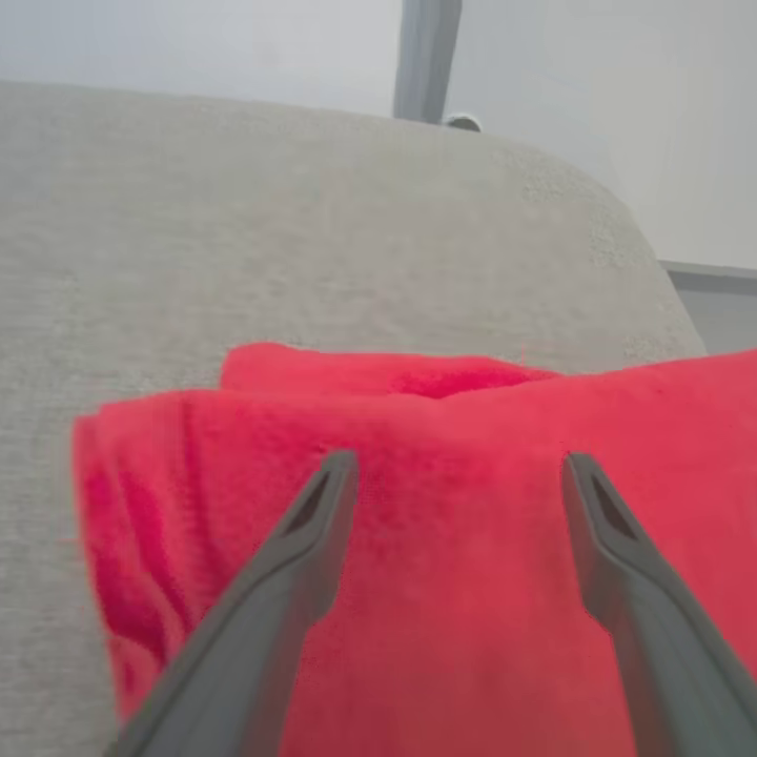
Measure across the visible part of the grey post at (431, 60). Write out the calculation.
True size ~ 4.6 cm
Endpoints: (398, 57), (452, 62)
Size in the image = sqrt((452 - 398)**2 + (62 - 57)**2) = 54 px
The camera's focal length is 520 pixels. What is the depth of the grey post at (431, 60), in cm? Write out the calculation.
Distance = focal length * true size / size in the image = 520 * 4.6 / 54 = 44.3 cm
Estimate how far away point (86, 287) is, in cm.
18.5
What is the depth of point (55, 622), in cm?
12.6
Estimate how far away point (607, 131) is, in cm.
52.2
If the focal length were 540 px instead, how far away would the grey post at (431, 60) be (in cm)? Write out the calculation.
Distance = focal length * true size / size in the image = 540 * 4.6 / 54 = 46.0 cm
